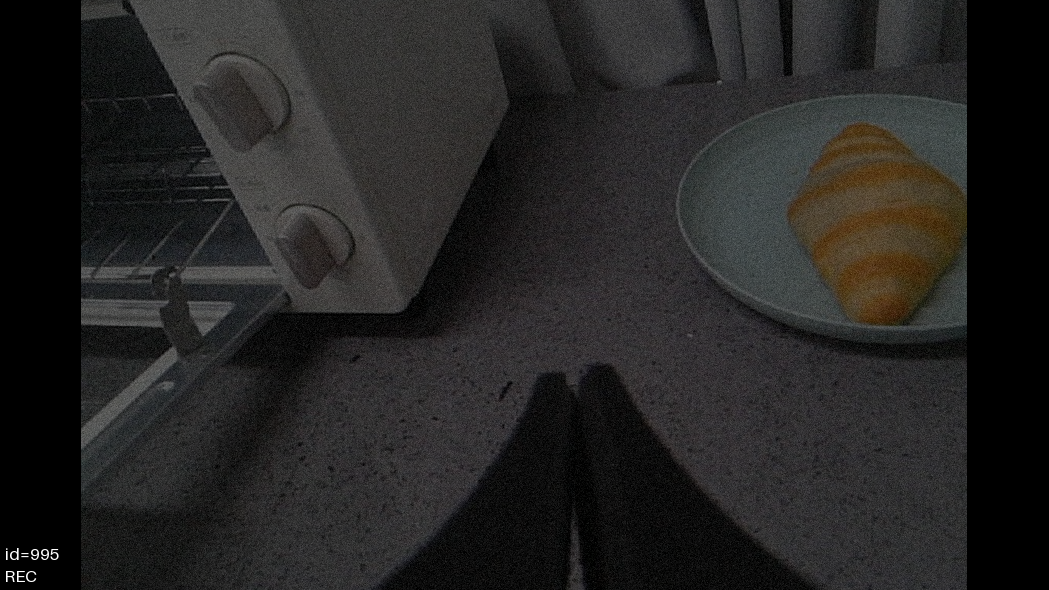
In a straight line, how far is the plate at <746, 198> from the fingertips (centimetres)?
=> approx. 34.5 centimetres
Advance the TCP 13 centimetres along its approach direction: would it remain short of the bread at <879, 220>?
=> yes
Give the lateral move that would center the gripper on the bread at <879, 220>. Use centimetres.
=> 14.0 centimetres right
